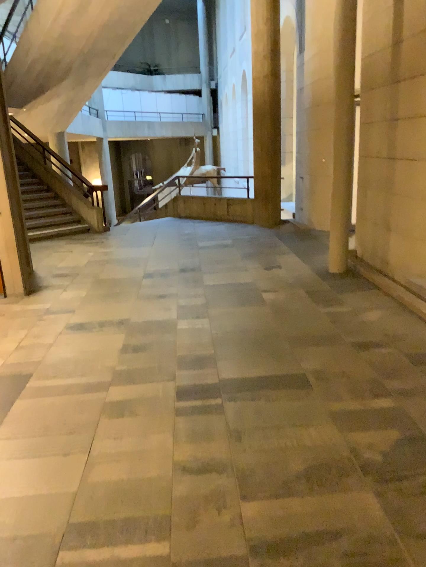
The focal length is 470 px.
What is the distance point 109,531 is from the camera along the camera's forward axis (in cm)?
200

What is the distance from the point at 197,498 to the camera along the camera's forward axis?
85.2 inches

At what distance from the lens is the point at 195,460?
2426 millimetres

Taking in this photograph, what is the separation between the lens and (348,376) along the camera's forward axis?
3225mm

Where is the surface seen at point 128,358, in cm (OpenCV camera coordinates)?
(-65, 64, 368)

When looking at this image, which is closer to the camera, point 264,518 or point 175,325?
point 264,518

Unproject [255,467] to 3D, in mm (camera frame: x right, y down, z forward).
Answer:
(215, 950, 2355)

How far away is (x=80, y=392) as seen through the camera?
10.5 ft

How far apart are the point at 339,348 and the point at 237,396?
108 cm

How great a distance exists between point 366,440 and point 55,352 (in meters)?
2.52

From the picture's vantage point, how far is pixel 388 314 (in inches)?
172

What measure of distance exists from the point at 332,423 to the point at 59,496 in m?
1.50

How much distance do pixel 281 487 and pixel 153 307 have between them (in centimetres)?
286

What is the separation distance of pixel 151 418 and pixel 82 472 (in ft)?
1.78

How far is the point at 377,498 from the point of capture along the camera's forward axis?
211cm

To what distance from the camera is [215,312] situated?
4609 millimetres

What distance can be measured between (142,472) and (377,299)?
10.8 feet

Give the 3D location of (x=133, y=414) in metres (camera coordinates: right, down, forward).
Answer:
(-0.48, 0.84, 2.88)

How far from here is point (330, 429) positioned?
2635 mm
